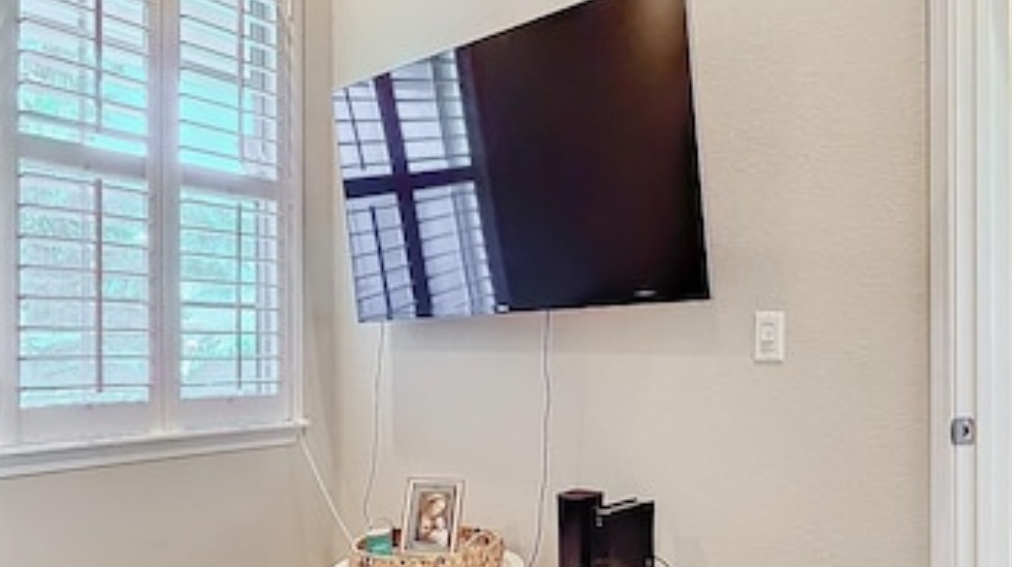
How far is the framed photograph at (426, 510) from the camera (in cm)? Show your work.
Opposite edges: (430, 478), (430, 553)
Actual span ≈ 20.0 cm
Apparent span = 553 - 478 = 75 px
Focal length ≈ 810 px
Distance = focal length · actual span / apparent span = 810 · 20.0 / 75 = 216.0 cm
